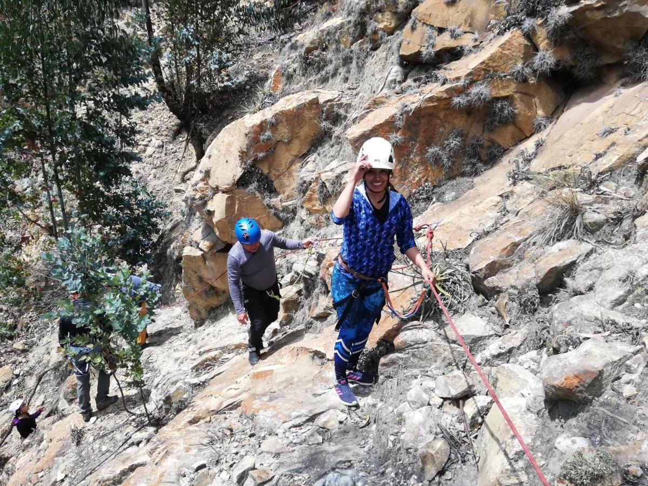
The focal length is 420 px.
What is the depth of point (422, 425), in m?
2.906
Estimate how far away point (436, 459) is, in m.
2.678
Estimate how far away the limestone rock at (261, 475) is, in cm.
306.4
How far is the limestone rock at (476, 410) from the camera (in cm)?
288.3
